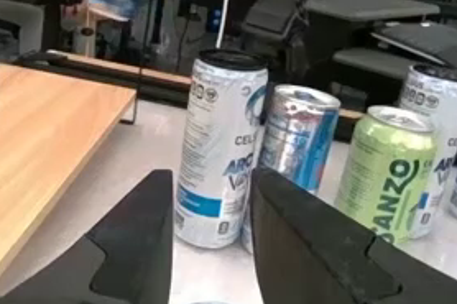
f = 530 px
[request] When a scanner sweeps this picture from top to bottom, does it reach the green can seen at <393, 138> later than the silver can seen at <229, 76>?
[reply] yes
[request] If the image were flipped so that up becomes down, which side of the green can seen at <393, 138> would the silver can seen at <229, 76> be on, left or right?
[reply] left
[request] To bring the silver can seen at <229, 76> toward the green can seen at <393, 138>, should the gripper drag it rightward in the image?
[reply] yes
